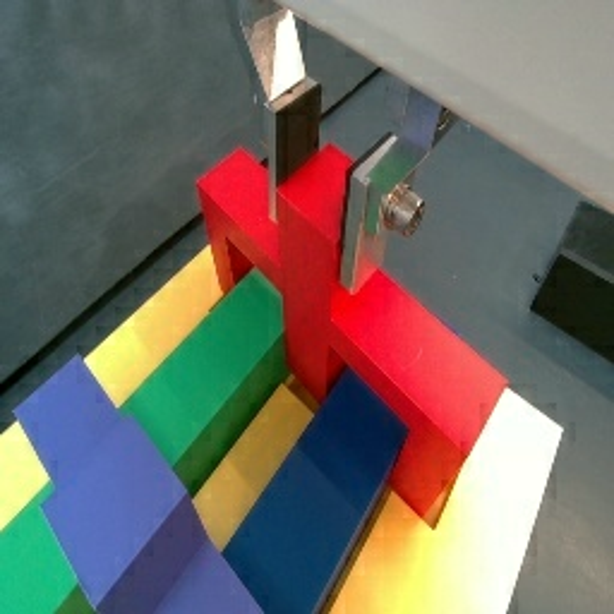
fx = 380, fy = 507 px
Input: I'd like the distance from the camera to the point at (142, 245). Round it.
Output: Close to 0.33m.
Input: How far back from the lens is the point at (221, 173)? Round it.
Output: Approximately 0.19m.
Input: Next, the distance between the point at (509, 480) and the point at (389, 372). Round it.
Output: About 0.09m apart.
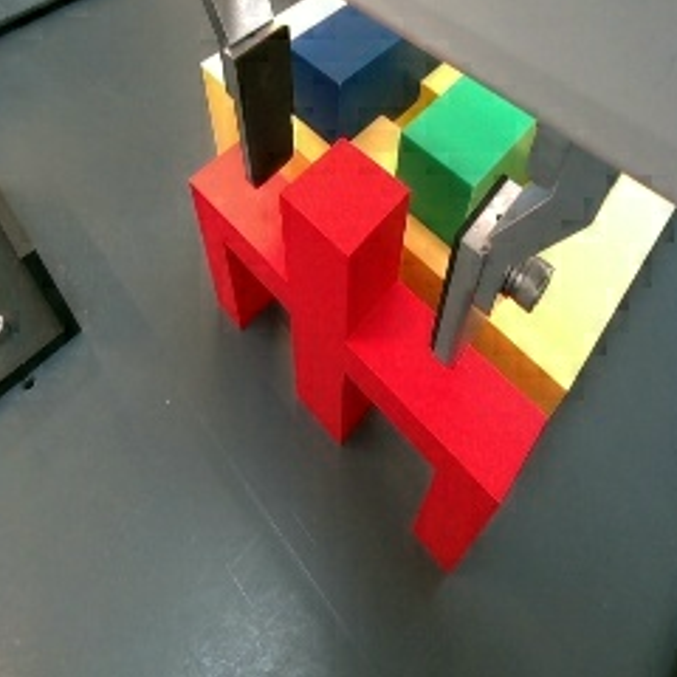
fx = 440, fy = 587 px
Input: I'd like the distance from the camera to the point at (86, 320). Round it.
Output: Close to 0.24m.
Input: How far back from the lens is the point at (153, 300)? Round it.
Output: Approximately 0.25m.
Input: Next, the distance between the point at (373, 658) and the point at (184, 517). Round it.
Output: About 0.09m apart.
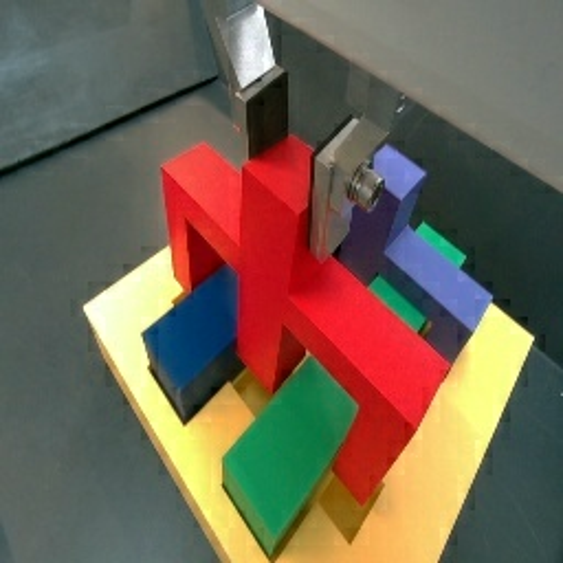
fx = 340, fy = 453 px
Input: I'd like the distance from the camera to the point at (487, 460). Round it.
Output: Close to 0.26m.
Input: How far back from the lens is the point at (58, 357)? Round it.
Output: Approximately 0.27m.
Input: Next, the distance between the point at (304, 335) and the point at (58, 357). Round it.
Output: About 0.22m apart.
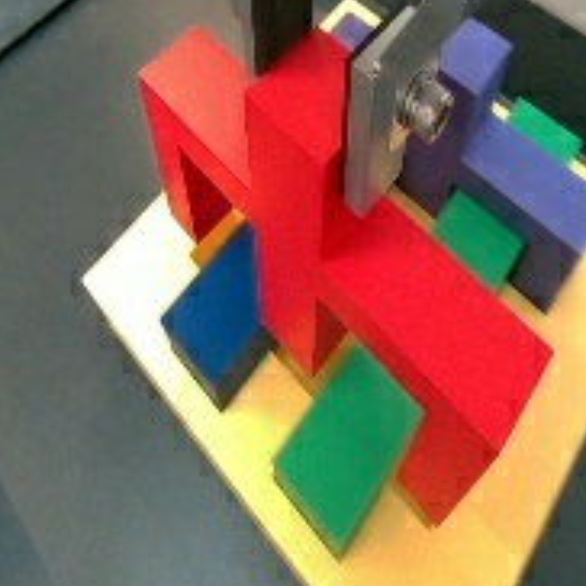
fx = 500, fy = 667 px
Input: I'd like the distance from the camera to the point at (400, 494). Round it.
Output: Close to 0.22m.
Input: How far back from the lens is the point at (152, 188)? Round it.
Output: Approximately 0.36m.
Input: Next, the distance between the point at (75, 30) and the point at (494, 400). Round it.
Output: About 0.42m apart.
